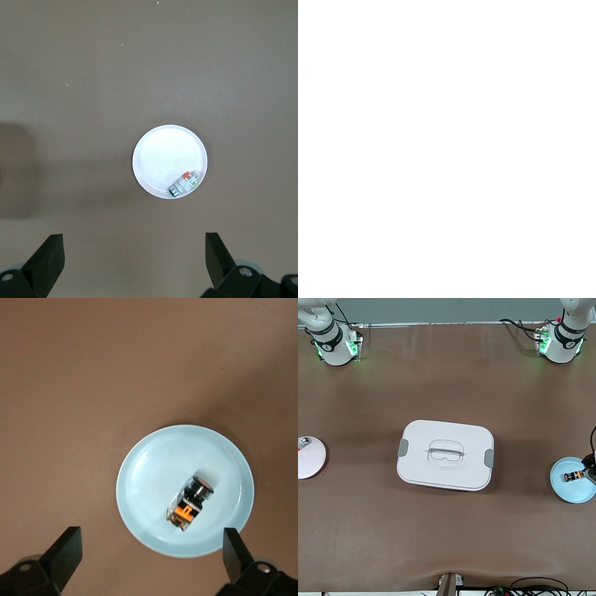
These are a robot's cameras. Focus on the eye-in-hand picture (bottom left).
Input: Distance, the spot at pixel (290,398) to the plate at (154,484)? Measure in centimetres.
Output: 21.5
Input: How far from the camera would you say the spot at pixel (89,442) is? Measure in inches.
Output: 13.5
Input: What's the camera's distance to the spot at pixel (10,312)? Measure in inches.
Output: 13.0
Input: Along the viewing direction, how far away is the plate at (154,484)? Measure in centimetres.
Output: 33.3
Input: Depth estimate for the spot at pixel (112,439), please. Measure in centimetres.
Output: 33.8
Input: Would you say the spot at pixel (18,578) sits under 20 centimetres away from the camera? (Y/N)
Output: Y.
